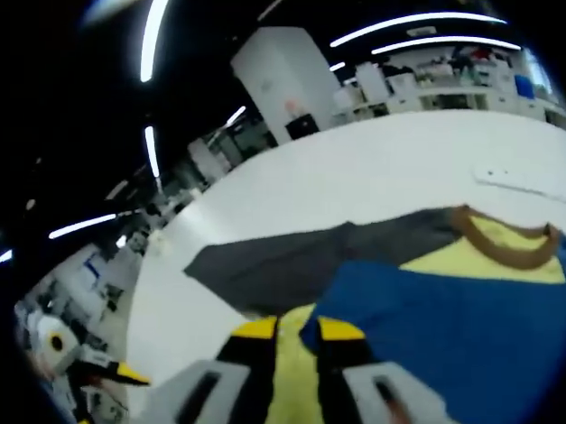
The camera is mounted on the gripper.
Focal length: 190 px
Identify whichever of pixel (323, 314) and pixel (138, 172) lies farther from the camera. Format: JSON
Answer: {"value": "pixel (138, 172)"}
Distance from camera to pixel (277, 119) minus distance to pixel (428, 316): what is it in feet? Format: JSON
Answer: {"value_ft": 8.5}
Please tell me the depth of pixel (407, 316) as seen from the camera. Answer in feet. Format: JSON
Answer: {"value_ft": 0.3}
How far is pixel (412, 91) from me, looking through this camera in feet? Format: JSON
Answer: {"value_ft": 4.5}
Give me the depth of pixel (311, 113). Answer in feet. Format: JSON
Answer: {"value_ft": 7.4}
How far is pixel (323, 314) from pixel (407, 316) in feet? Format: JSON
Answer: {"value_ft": 0.2}
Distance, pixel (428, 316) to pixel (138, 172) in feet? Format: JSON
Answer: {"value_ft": 19.3}
